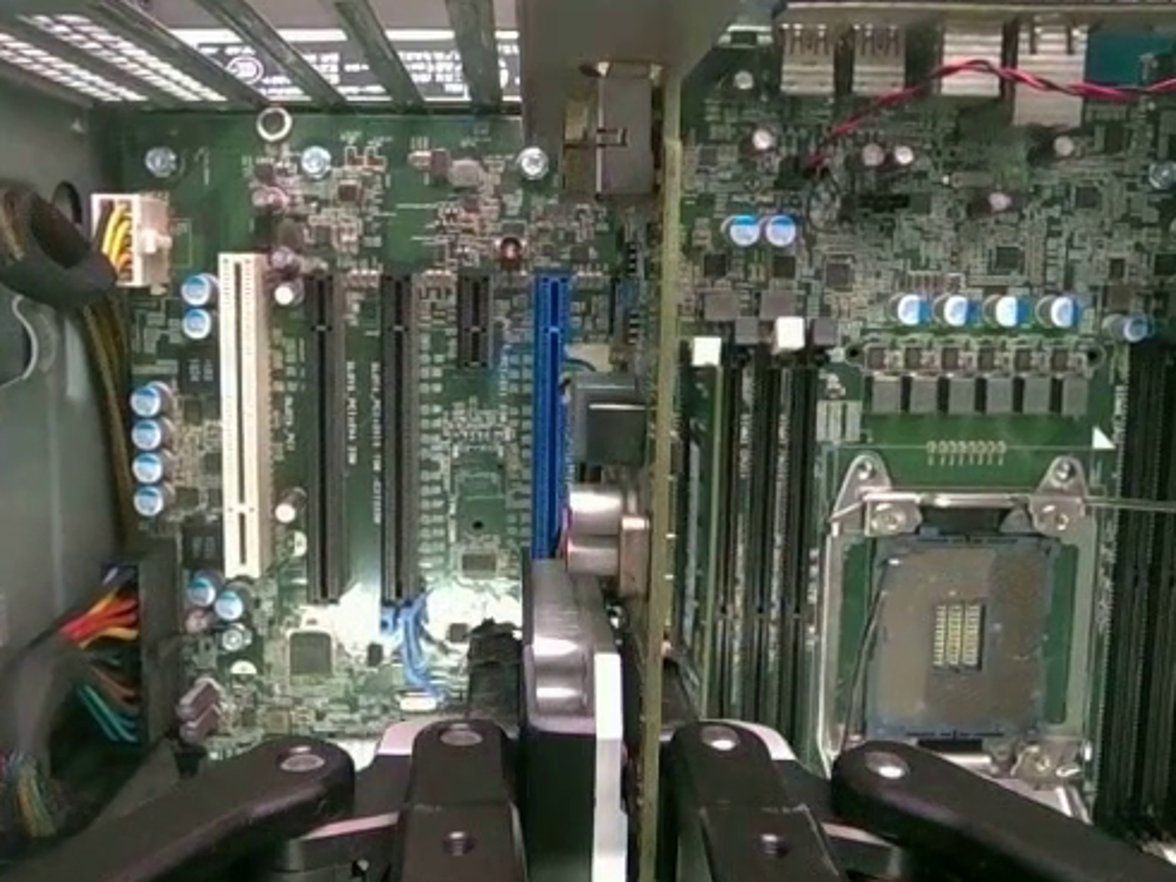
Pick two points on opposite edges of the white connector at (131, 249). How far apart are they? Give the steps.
Physical span ≈ 2.3 cm
Edges: (131, 195), (131, 286)
Span in the image = 286 − 195 = 91 px
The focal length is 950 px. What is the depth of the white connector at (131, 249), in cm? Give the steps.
Depth = focal length × physical span / span in the image = 950 × 2.3 / 91 = 24.0 cm
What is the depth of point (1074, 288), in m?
0.255
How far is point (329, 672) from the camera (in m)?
0.264
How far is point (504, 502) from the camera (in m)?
0.261
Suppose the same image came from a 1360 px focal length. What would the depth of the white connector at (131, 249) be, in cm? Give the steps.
Depth = focal length × physical span / span in the image = 1360 × 2.3 / 91 = 34.4 cm
